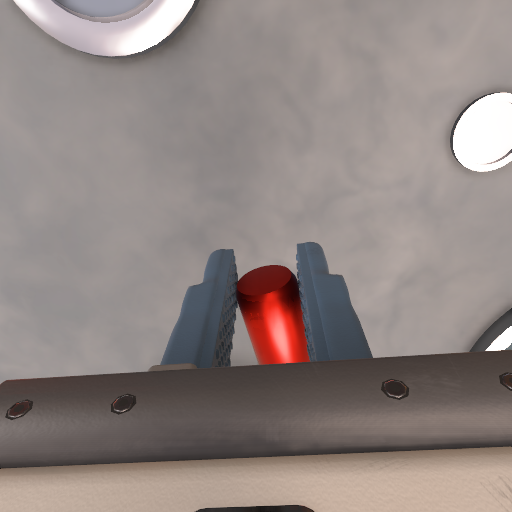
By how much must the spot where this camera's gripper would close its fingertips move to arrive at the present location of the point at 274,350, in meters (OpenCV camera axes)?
(0.003, 0.034, -0.012)

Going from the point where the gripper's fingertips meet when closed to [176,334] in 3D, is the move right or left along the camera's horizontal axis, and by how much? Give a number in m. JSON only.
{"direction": "left", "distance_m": 0.028}

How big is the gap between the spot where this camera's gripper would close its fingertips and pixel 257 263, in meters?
0.099

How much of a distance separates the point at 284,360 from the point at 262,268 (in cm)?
3.9

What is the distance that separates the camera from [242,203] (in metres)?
0.243

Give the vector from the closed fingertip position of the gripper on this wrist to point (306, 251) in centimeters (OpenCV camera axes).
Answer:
(1.5, -0.6, -1.5)

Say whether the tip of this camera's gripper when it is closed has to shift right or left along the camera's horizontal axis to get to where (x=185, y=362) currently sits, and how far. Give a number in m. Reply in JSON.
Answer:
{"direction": "left", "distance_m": 0.023}

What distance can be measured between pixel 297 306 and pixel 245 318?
22mm

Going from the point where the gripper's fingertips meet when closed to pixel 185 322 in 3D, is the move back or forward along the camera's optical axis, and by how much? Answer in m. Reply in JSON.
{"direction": "back", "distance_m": 0.050}

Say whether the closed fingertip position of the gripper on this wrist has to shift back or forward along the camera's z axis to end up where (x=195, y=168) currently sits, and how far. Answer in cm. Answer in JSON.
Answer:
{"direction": "forward", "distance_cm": 7.0}

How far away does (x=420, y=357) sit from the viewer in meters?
0.074

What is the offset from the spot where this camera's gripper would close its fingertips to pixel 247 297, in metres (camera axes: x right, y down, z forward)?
(-0.008, 0.012, -0.019)

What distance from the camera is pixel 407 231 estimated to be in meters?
0.250

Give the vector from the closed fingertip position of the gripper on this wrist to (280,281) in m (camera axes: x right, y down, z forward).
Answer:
(0.005, 0.006, -0.017)

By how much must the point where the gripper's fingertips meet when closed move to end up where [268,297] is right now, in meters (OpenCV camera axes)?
(0.000, 0.011, -0.022)

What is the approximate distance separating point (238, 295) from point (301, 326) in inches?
1.15

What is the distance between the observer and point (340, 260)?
261 mm

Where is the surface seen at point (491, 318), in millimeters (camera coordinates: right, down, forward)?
(176, 47, 280)

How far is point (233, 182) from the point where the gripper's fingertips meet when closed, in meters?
0.092

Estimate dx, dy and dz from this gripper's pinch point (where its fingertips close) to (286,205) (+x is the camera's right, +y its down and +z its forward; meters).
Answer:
(0.015, -0.037, 0.080)
